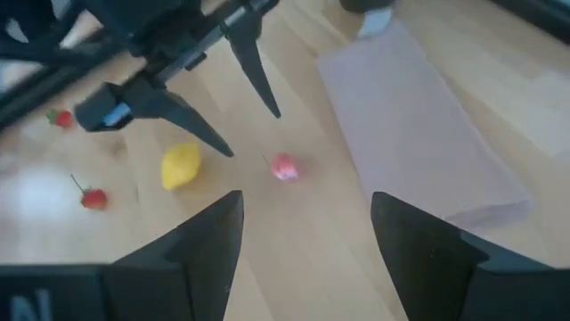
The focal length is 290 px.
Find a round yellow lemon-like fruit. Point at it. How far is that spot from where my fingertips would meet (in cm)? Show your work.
Where the fingertips would meet: pixel (313, 210), depth: about 10.9 cm
Round yellow lemon-like fruit: pixel (183, 157), depth: about 32.1 cm
Forward = object depth - fingertip depth = 32.1 - 10.9 = 21.2 cm
Right of the fingertips: about -12.5 cm
Down from the fingertips: about -2.3 cm
Distance = sqrt(forward^2 + right^2 + down^2) = sqrt(21.2^2 + (-12.5)^2 + (-2.3)^2) = 24.7 cm
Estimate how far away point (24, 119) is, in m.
0.529
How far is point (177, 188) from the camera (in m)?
0.354
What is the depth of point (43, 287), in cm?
3.5
